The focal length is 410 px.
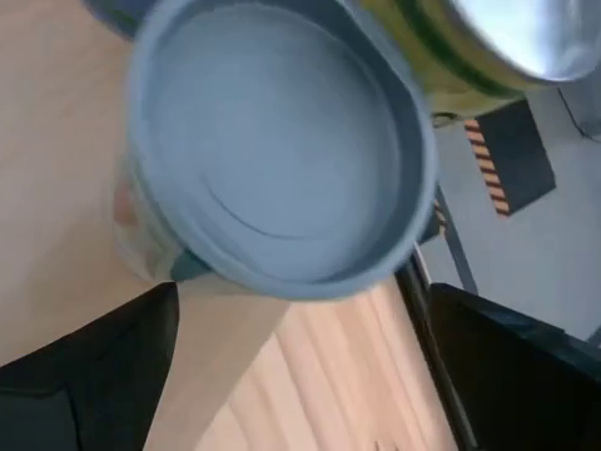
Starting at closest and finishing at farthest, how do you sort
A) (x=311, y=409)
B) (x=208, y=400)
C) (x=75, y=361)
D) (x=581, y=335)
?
(x=75, y=361) < (x=208, y=400) < (x=311, y=409) < (x=581, y=335)

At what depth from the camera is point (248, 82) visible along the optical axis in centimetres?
8.2

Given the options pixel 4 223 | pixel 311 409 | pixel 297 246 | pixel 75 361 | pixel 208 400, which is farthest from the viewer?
pixel 311 409

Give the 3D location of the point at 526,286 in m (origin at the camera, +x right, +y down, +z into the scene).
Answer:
(1.006, 0.272, 1.875)

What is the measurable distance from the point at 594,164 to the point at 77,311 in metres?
2.738

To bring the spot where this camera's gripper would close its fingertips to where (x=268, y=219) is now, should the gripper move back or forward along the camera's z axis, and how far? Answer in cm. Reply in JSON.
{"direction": "back", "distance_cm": 3.0}

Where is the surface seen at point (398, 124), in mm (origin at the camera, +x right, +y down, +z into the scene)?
(23, -24, 98)

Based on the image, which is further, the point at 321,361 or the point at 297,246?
the point at 321,361

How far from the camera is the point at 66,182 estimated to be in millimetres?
129

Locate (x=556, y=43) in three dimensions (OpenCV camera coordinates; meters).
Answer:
(0.063, -0.045, 0.104)

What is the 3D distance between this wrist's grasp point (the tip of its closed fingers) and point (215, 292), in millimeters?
54

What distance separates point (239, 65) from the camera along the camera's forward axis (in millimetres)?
82

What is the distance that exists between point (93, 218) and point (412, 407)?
34.5 centimetres

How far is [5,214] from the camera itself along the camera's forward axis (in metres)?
0.119

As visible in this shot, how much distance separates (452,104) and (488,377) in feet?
0.209

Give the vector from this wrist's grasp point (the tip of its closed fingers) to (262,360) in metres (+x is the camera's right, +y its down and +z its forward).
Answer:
(-0.032, 0.085, 0.200)

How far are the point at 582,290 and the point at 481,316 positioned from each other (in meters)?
2.429

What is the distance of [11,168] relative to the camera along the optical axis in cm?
12.1

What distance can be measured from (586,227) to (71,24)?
2.546 m

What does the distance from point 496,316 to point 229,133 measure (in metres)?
0.065

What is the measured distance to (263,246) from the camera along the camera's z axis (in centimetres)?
7.8

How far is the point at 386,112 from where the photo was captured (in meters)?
0.097

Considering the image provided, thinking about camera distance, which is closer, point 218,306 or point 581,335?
point 218,306

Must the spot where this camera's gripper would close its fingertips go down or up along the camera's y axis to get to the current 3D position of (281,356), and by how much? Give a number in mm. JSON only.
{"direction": "down", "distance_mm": 84}

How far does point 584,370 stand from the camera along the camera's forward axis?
0.064 metres

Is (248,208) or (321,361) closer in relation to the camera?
(248,208)

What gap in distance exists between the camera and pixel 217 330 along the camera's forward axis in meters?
0.149
